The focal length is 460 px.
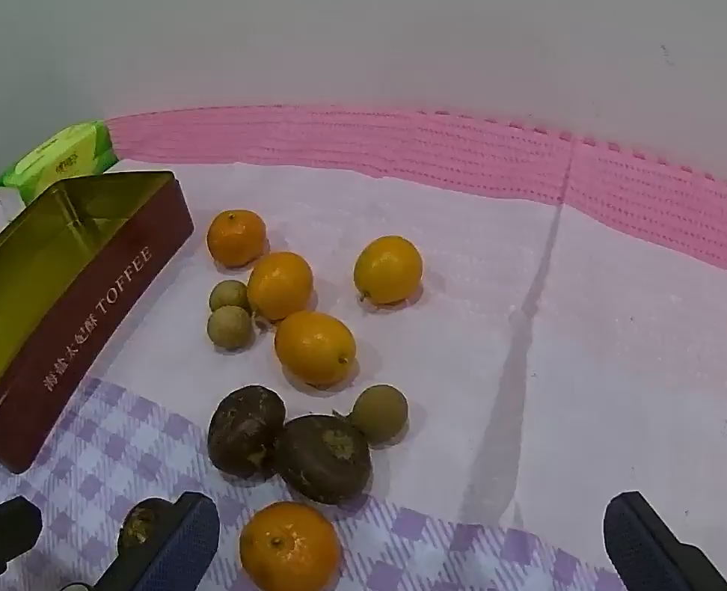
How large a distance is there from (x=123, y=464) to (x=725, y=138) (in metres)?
0.546

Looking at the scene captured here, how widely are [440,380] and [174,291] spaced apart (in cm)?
18.8

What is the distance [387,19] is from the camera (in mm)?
411

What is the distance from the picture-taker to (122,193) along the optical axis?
0.354m

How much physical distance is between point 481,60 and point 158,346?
0.381 metres

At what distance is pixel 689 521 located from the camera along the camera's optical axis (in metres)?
0.149

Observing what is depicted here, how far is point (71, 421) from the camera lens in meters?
0.225

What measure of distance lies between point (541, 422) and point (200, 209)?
0.311 meters

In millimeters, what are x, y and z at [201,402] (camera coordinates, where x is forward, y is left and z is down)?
(226, 85, 53)

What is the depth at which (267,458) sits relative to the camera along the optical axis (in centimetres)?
18.6

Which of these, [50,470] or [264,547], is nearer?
[264,547]

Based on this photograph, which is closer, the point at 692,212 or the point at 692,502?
the point at 692,502

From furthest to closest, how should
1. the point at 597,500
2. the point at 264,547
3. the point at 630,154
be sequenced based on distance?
the point at 630,154
the point at 597,500
the point at 264,547

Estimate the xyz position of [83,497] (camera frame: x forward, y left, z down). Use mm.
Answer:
(188, 147, 95)

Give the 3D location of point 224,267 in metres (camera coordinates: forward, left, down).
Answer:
(0.307, 0.096, -0.021)

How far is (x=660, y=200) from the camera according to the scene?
1.076 ft

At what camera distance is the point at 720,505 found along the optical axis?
151 mm

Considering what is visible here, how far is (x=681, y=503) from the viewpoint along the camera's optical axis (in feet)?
0.513

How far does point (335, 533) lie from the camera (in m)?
0.159

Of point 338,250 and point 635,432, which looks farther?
point 338,250

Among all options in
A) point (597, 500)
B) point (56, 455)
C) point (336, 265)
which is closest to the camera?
point (597, 500)

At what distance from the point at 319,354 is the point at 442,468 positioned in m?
0.076

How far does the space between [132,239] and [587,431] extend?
295mm
